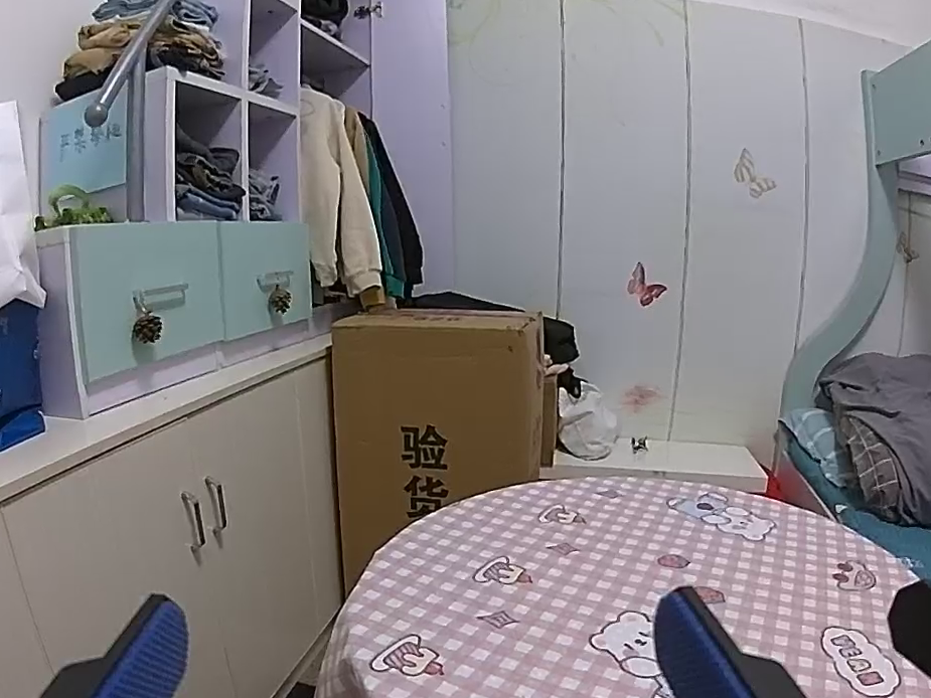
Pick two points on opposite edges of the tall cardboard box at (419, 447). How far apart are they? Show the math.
Actual size ≈ 46.4 cm
Opposite edges: (336, 451), (540, 442)
Size in the image = √((540 - 336)² + (451 - 442)²) = 204 px
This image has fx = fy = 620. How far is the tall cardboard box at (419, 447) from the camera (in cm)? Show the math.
Depth = focal length × actual size / size in the image = 620 × 46.4 / 204 = 141.0 cm
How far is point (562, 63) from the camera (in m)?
1.645
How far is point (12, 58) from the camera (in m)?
0.860
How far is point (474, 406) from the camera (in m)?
1.311
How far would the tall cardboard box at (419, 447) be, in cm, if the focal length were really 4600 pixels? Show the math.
Depth = focal length × actual size / size in the image = 4600 × 46.4 / 204 = 1046.3 cm
